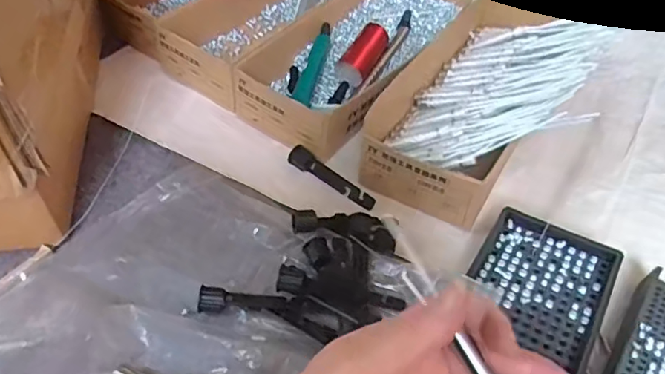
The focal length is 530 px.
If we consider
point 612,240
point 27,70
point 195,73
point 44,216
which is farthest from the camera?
point 195,73

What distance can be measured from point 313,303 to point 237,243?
79mm

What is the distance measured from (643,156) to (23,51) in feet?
1.669

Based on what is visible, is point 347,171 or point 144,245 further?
point 347,171

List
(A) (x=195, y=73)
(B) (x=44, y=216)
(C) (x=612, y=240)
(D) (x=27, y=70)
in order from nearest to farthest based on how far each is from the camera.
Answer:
(D) (x=27, y=70)
(B) (x=44, y=216)
(C) (x=612, y=240)
(A) (x=195, y=73)

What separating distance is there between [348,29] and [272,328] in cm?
34.4

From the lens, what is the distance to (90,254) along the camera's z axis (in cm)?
37.4

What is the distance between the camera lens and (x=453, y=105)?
18.35 inches

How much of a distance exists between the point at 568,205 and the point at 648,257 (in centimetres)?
7.0

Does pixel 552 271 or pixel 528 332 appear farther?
pixel 552 271

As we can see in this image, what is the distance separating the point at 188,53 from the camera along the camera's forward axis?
0.493m

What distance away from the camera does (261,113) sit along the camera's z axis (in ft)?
1.529

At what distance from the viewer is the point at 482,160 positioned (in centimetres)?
42.0

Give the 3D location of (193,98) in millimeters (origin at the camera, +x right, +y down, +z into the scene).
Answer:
(-137, -87, 518)

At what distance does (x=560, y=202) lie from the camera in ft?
1.467

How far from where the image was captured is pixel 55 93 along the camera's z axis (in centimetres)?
37.1

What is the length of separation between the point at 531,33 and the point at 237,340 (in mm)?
419

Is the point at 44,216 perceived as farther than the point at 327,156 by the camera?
No

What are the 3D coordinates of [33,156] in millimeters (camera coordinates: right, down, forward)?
(-184, -19, 324)

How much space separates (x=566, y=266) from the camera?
38.0cm

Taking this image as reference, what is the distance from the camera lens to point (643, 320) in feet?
1.155

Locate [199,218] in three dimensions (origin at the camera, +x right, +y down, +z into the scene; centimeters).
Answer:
(-10.3, 2.4, 40.7)

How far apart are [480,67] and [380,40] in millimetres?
104
